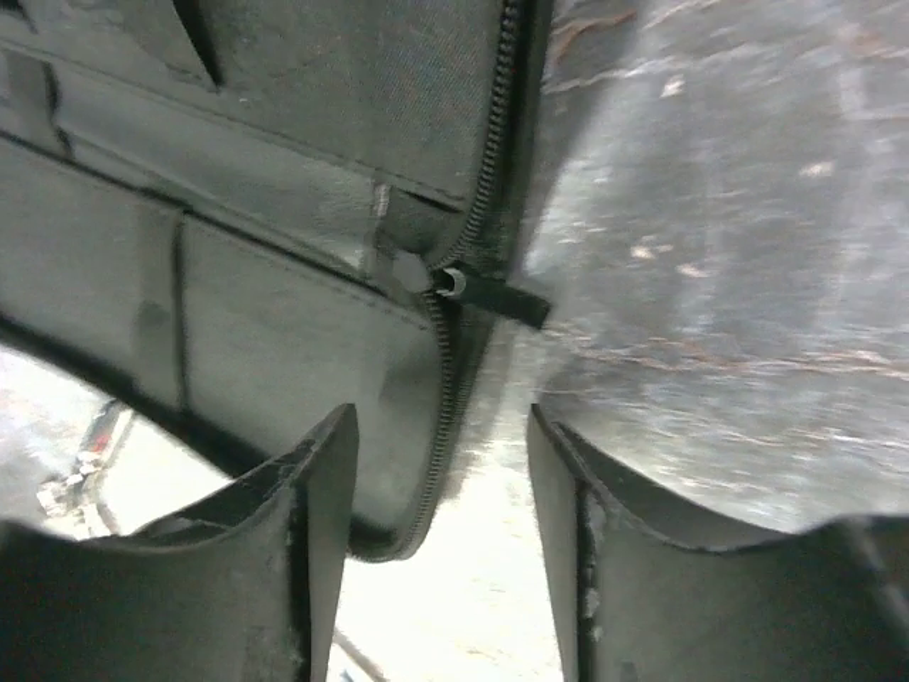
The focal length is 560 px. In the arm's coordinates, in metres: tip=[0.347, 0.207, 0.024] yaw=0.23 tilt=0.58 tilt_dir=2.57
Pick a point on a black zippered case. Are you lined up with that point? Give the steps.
Black zippered case: at (263, 198)
Where the gripper would land: (446, 417)
Gap right in the image ≈ -0.054 m
Gap up in the image ≈ 0.054 m
Image right, in the arm's axes = (cos(yaw), sin(yaw)) = (cos(0.23), sin(0.23)) = (0.974, 0.228)
Image up, in the arm's axes = (-sin(yaw), cos(yaw)) = (-0.228, 0.974)
Move = gap right · image right + gap up · image up = -0.054 · (0.974, 0.228) + 0.054 · (-0.228, 0.974) = (-0.065, 0.040) m
Goal = tip + move = (0.347, 0.207) + (-0.065, 0.040) = (0.282, 0.247) m
Length of the move = √((-0.065)² + 0.040²) = 0.076 m
Lined up (within 0.02 m)? 0.076 ≥ 0.02, so no
